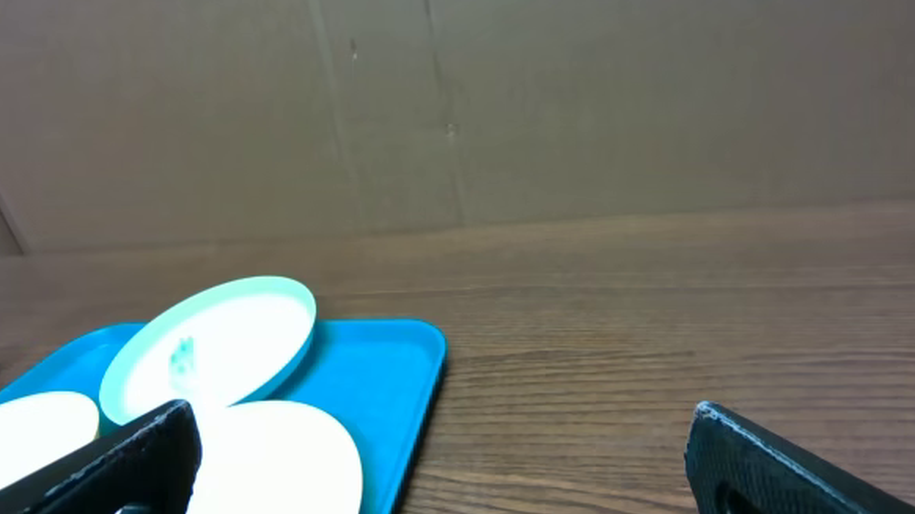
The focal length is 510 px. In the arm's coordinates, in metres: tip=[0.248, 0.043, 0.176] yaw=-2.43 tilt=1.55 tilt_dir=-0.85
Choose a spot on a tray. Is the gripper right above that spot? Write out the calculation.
Tray: pixel (398, 378)
Going straight down, the gripper lands: below the picture
Gap right in the picture ≈ -0.068 m
Gap up in the picture ≈ 0.244 m
Picture right, in the arm's axes = (cos(yaw), sin(yaw)) = (cos(-2.43), sin(-2.43)) = (-0.757, -0.653)
Picture up, in the arm's axes = (-sin(yaw), cos(yaw)) = (0.653, -0.757)
Move = gap right · picture right + gap up · picture up = -0.068 · (-0.757, -0.653) + 0.244 · (0.653, -0.757) = (0.211, -0.140) m
New position = tip + move = (0.248, 0.043) + (0.211, -0.140) = (0.459, -0.097) m
Length of the move = √(0.211² + (-0.140)²) = 0.253 m
Lined up (within 0.02 m)? 0.253 ≥ 0.02, so no
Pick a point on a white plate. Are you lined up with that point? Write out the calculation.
White plate: pixel (282, 464)
Going straight down, the gripper lands: below the picture
Gap right in the picture ≈ -0.139 m
Gap up in the picture ≈ 0.166 m
Picture right, in the arm's axes = (cos(yaw), sin(yaw)) = (cos(-2.43), sin(-2.43)) = (-0.757, -0.653)
Picture up, in the arm's axes = (-sin(yaw), cos(yaw)) = (0.653, -0.757)
Move = gap right · picture right + gap up · picture up = -0.139 · (-0.757, -0.653) + 0.166 · (0.653, -0.757) = (0.214, -0.035) m
New position = tip + move = (0.248, 0.043) + (0.214, -0.035) = (0.462, 0.008) m
Length of the move = √(0.214² + (-0.035)²) = 0.217 m
Lined up (within 0.02 m)? 0.217 ≥ 0.02, so no
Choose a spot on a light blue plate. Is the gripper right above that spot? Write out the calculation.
Light blue plate: pixel (219, 338)
Going straight down, the gripper lands: below the picture
Gap right in the picture ≈ -0.249 m
Gap up in the picture ≈ 0.324 m
Picture right, in the arm's axes = (cos(yaw), sin(yaw)) = (cos(-2.43), sin(-2.43)) = (-0.757, -0.653)
Picture up, in the arm's axes = (-sin(yaw), cos(yaw)) = (0.653, -0.757)
Move = gap right · picture right + gap up · picture up = -0.249 · (-0.757, -0.653) + 0.324 · (0.653, -0.757) = (0.400, -0.083) m
New position = tip + move = (0.248, 0.043) + (0.400, -0.083) = (0.648, -0.040) m
Length of the move = √(0.400² + (-0.083)²) = 0.409 m
Lined up (within 0.02 m)? 0.409 ≥ 0.02, so no
